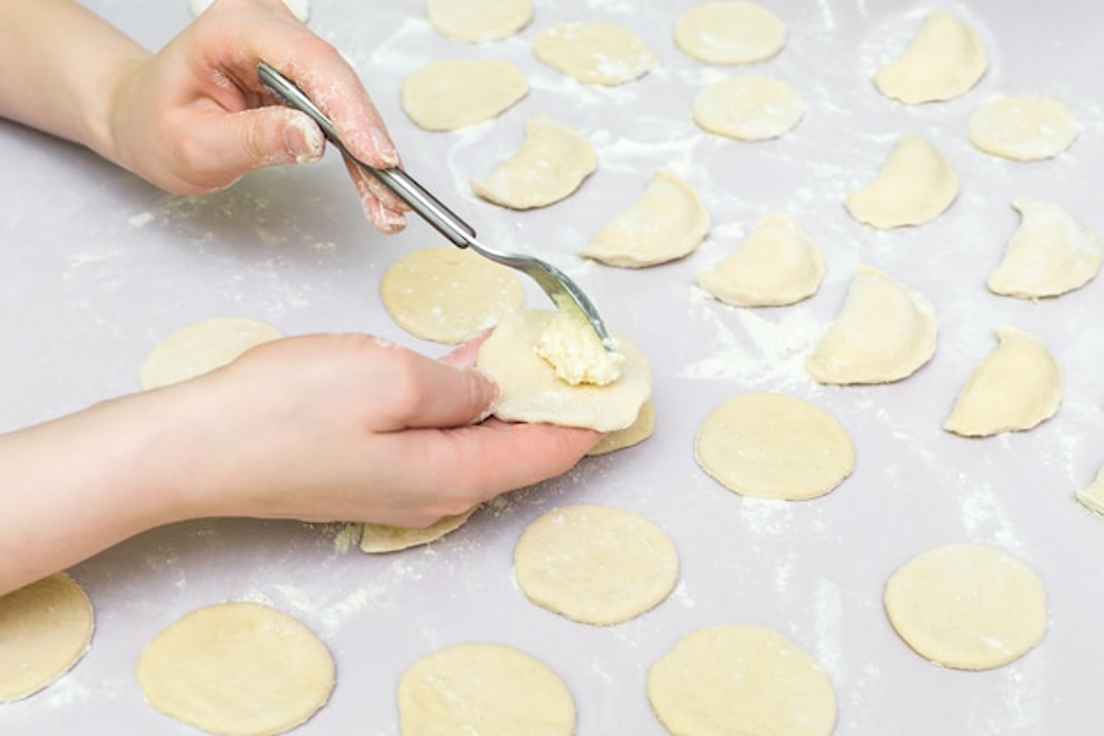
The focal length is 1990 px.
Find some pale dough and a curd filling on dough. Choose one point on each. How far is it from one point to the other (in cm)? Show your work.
Pale dough: at (595, 563), depth: about 80.4 cm
Curd filling on dough: at (577, 352), depth: about 82.1 cm
Difference across the image: about 8.6 cm
Depth difference = 82.1 - 80.4 = 1.7 cm
Distance = sqrt(difference across the image^2 + depth difference^2) = sqrt(8.6^2 + 1.7^2) = 8.8 cm
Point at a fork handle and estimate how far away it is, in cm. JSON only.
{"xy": [381, 175], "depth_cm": 83.2}
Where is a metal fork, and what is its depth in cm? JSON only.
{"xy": [445, 214], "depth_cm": 80.3}
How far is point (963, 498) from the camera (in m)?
0.839
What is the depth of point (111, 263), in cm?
92.9
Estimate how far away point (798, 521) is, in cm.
82.8
